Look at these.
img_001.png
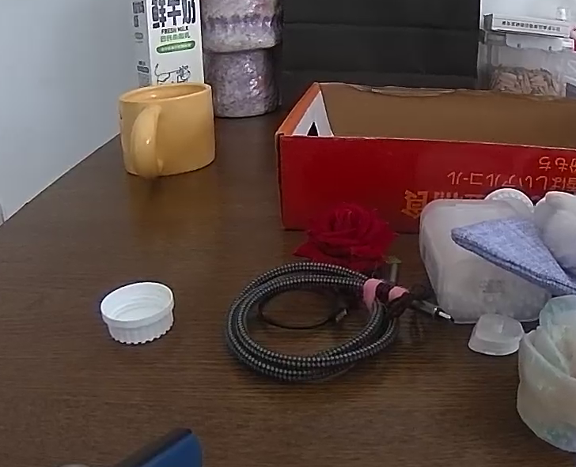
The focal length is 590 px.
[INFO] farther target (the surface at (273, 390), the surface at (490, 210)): the surface at (490, 210)
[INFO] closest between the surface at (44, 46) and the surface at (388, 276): the surface at (388, 276)
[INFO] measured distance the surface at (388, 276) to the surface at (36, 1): 83.4 centimeters
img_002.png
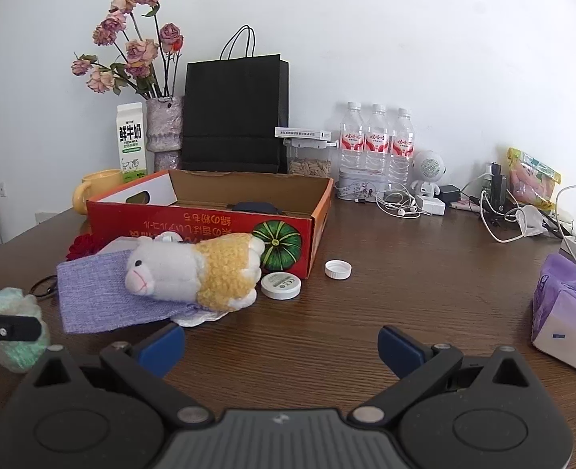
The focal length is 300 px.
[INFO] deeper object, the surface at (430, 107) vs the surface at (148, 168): the surface at (148, 168)
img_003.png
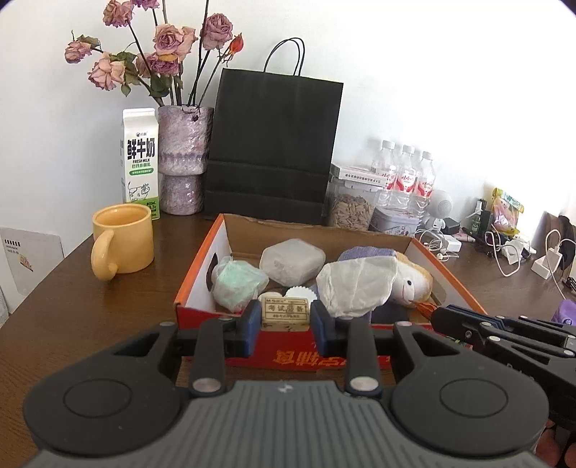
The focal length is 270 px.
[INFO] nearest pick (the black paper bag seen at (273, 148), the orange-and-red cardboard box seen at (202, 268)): the orange-and-red cardboard box
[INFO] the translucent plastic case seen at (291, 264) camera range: 34.9 centimeters
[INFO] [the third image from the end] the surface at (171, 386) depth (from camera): 27.3 centimeters
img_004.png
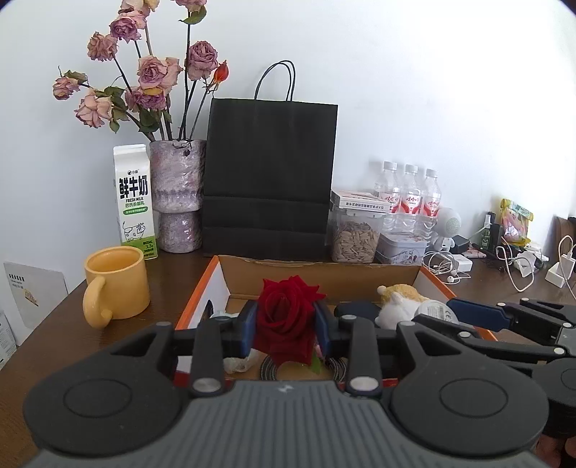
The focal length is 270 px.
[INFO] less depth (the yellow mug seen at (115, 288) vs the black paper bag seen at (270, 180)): the yellow mug
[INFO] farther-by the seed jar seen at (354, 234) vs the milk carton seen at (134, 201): 9.6 centimeters
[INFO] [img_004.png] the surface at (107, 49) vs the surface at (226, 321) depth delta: 22.4 centimeters
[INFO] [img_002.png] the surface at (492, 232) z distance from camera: 52.4 centimeters
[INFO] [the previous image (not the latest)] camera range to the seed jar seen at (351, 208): 57.8 centimeters
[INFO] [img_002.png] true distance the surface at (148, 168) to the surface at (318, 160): 49.3 centimeters
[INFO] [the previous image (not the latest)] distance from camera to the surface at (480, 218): 69.8 centimeters
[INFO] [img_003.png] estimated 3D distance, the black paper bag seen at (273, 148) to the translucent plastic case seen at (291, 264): 28.4 centimeters
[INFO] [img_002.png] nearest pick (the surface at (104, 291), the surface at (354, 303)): the surface at (104, 291)
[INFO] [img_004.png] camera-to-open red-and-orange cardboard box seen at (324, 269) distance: 39.4 centimeters
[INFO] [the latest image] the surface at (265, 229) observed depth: 54.5 centimeters
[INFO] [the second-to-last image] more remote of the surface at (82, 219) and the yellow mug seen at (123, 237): the surface at (82, 219)
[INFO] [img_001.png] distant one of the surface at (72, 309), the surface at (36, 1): the surface at (36, 1)
